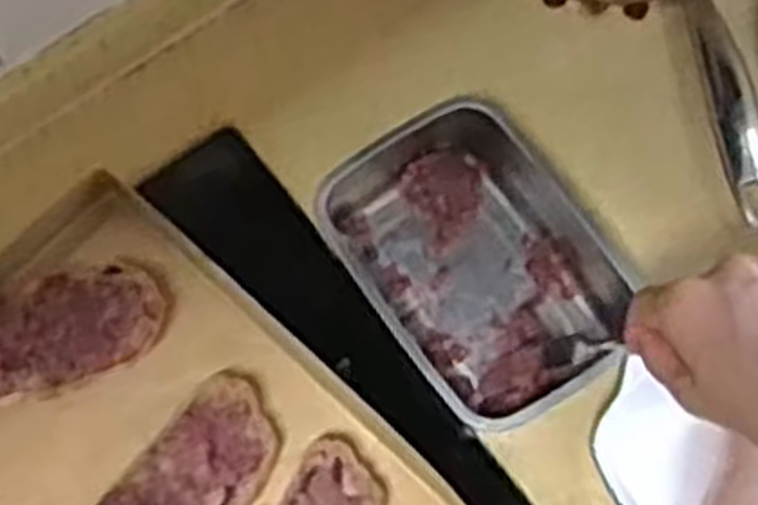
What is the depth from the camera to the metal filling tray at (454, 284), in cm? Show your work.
Edge pixels: (392, 131), (575, 388)
Physical span parallel to the image plane ≈ 18.6 cm
Span in pixels = sqrt((575 - 392)^2 + (388 - 131)^2) = 315 px
Focal length ≈ 1200 px
Distance = focal length * physical span / span in pixels = 1200 * 18.6 / 315 = 70.9 cm
